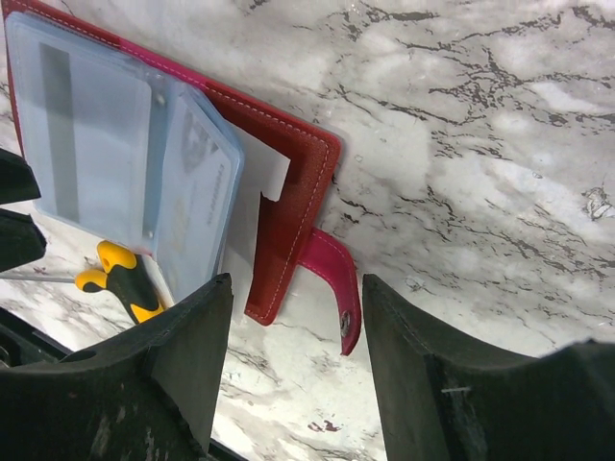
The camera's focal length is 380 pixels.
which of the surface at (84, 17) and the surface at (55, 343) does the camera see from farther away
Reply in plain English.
Looks like the surface at (55, 343).

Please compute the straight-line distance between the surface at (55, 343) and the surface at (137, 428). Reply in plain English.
Approximately 30.4 cm.

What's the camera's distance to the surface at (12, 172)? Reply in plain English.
Approximately 13.0 cm.

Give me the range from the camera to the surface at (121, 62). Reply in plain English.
It's 14.7 cm away.

